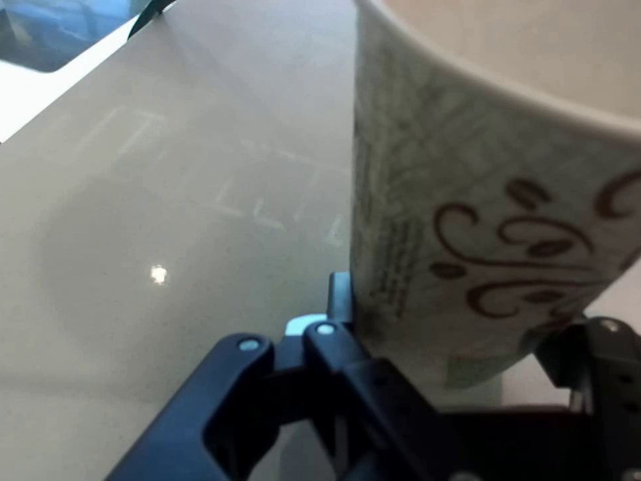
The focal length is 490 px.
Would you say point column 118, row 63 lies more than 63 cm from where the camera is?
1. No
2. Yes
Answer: 1.
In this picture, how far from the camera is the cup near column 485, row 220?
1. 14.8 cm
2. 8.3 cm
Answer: 2.
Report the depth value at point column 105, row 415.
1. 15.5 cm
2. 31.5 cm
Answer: 1.
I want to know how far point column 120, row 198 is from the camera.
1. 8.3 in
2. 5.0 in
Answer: 1.
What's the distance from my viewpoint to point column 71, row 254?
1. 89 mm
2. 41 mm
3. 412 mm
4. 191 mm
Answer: 4.
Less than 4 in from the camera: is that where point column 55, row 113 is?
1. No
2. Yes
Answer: 1.
